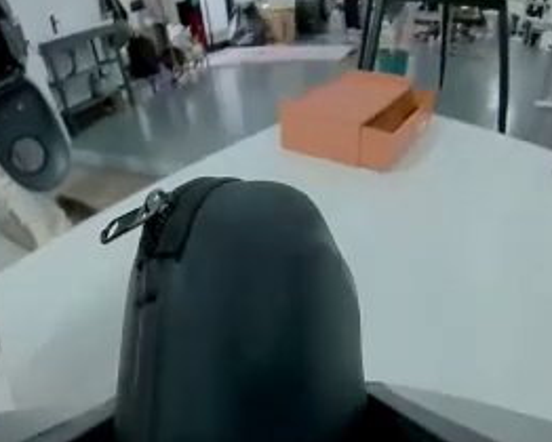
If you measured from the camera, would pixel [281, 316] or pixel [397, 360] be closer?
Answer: pixel [281, 316]
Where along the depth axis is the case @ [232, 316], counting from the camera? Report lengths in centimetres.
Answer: 7.3 centimetres
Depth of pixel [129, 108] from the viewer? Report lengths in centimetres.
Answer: 239.3 centimetres
